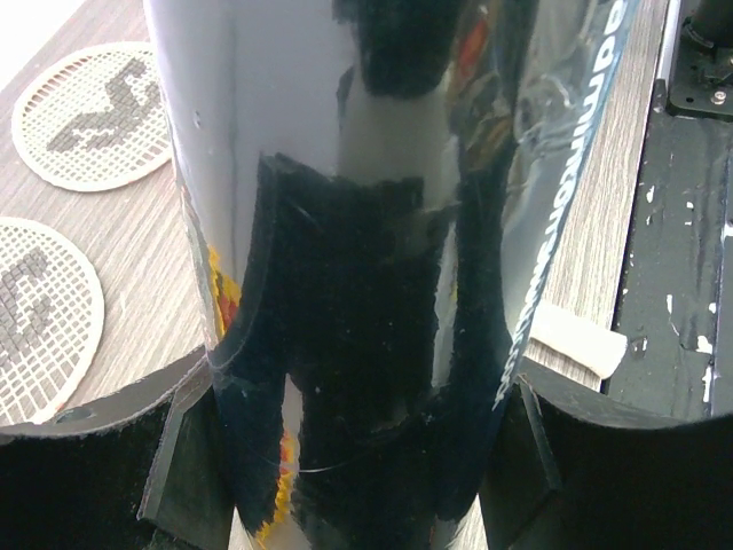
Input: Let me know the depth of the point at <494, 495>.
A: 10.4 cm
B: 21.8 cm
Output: A
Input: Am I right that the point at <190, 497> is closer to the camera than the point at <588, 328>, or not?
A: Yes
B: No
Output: A
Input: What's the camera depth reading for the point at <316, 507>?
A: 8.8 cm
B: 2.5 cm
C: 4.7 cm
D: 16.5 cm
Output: A
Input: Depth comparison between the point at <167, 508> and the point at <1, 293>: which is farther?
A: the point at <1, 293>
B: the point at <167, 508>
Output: A
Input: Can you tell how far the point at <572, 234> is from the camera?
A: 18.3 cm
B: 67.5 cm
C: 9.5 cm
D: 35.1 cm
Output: D
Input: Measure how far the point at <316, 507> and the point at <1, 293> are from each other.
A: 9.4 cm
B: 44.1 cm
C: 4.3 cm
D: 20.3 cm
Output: B
